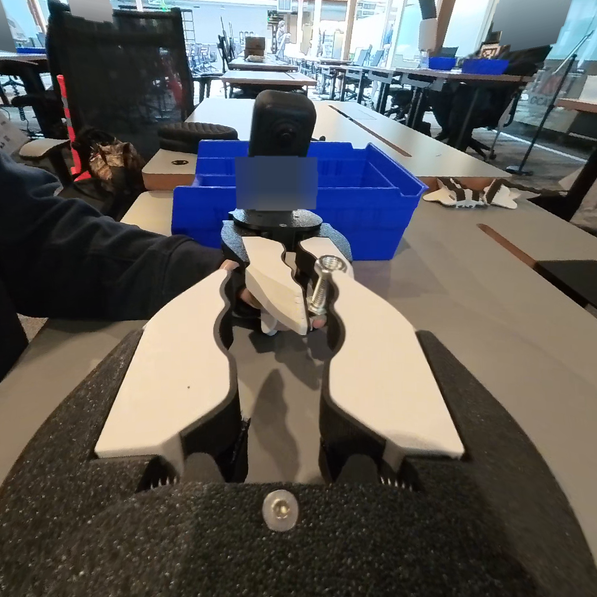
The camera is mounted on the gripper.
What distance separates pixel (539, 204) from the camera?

214.0 cm

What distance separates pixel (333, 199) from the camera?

34.8 cm

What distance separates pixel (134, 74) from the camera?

111.0 cm

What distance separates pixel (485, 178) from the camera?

65.9 cm

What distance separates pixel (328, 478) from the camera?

20.2 cm

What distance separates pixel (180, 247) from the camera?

29.6 cm

